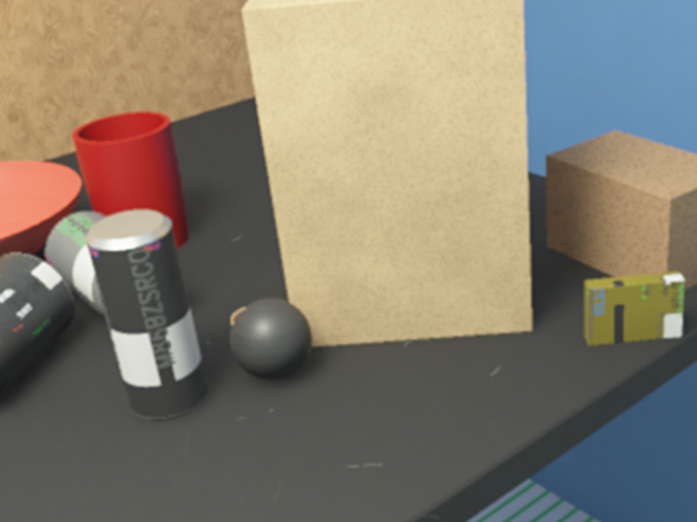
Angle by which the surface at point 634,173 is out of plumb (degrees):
90°
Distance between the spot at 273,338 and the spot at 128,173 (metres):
0.271 m
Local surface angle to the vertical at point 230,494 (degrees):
90°
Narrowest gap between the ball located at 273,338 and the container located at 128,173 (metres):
0.216 m
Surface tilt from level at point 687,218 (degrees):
90°
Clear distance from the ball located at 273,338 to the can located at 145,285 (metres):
0.021 m
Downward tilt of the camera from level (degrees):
26°
